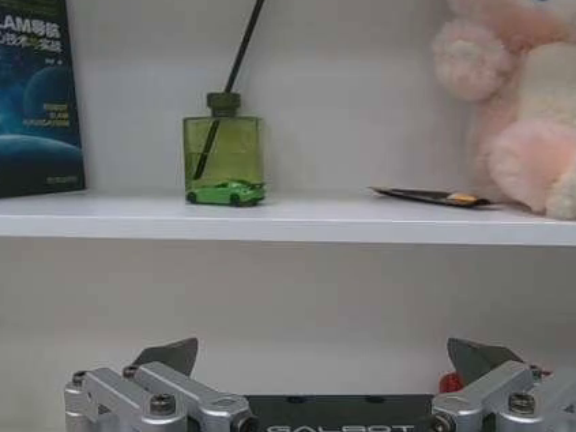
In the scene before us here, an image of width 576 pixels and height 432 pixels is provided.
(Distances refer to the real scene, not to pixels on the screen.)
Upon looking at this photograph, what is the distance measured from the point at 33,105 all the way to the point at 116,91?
99mm

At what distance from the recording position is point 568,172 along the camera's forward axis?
0.406 m

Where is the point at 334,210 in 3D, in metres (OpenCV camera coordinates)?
(0.041, -0.005, 0.476)

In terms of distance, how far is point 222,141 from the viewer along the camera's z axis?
625 millimetres

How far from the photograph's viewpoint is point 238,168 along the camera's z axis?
24.67 inches

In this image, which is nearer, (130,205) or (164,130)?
(130,205)

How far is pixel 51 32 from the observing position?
2.080ft

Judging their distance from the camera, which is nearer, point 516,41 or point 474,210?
point 474,210

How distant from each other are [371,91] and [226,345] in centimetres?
37.1

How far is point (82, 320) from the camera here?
0.722 m

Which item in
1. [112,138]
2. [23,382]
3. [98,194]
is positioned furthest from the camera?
[23,382]

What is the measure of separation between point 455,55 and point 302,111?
0.715ft

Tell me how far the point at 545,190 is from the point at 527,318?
289 millimetres

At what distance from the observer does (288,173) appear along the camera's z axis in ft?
2.173

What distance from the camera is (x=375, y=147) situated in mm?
646

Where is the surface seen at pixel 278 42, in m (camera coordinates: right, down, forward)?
(-0.011, -0.206, 0.641)

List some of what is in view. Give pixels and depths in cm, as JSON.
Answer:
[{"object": "green diffuser bottle", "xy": [222, 149], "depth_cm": 62.7}, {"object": "green toy car", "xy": [228, 192], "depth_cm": 50.0}, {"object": "pink plush", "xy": [546, 75], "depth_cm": 49.1}]

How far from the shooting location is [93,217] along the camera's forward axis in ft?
1.471
